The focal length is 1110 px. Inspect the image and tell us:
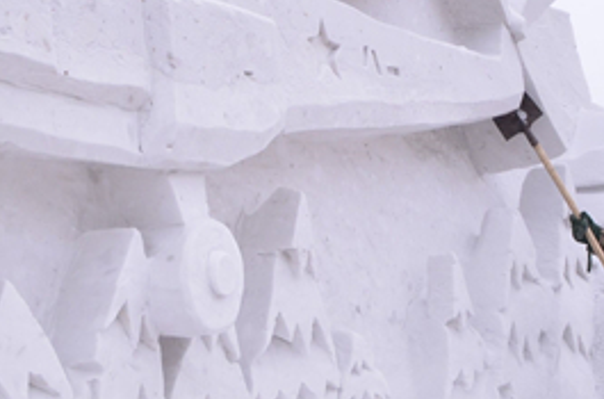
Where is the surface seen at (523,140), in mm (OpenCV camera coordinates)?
(752, -205, 3862)

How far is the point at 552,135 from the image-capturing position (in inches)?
154

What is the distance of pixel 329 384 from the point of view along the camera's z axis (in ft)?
8.64

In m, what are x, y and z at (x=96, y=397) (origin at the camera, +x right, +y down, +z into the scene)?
(-0.36, 0.35, 1.96)

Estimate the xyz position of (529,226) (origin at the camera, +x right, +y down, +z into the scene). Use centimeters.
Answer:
(80, 9, 401)

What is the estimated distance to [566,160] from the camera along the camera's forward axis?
16.8ft

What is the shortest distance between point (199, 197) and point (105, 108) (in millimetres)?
357

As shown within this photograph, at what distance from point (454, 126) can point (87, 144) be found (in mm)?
2060

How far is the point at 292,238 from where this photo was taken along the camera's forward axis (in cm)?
252

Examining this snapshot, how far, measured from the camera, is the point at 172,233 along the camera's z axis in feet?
7.03

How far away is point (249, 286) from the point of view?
251 centimetres

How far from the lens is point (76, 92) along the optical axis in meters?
1.86

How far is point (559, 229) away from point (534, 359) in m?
0.51

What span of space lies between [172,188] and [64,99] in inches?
14.4

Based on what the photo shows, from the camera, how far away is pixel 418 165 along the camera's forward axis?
3460 millimetres

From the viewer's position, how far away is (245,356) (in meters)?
2.42
